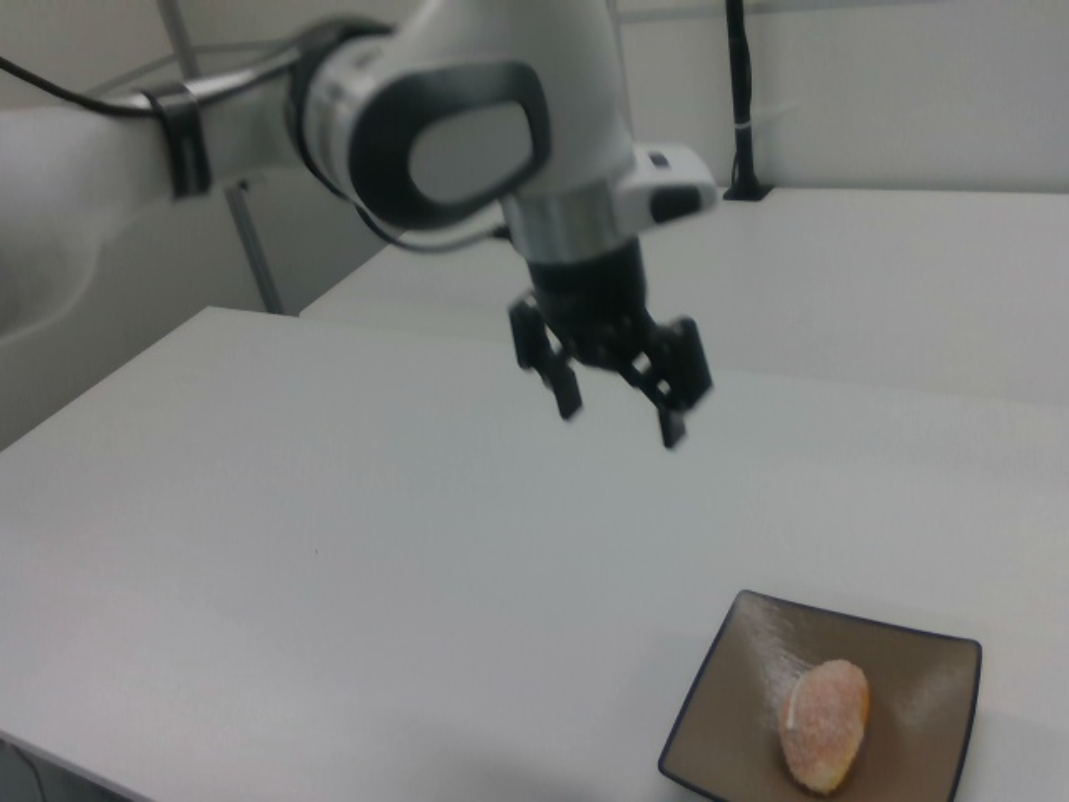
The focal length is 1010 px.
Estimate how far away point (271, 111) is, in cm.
59.1
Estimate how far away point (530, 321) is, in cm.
72.6
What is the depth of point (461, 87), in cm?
51.3
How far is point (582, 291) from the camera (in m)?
0.633
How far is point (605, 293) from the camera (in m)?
0.635
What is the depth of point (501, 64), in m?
0.525
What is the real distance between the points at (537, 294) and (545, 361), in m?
0.097
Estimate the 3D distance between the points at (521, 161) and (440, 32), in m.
0.077
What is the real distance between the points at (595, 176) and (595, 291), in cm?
7.7
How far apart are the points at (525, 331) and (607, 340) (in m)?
0.074
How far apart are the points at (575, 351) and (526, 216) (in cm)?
12.7
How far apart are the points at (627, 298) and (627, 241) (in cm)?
3.6
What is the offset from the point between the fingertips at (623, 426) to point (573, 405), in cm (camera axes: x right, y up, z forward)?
-3.6, 1.6, 2.0
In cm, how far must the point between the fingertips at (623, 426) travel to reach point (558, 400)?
5.2
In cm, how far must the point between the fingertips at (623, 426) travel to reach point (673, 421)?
5.8
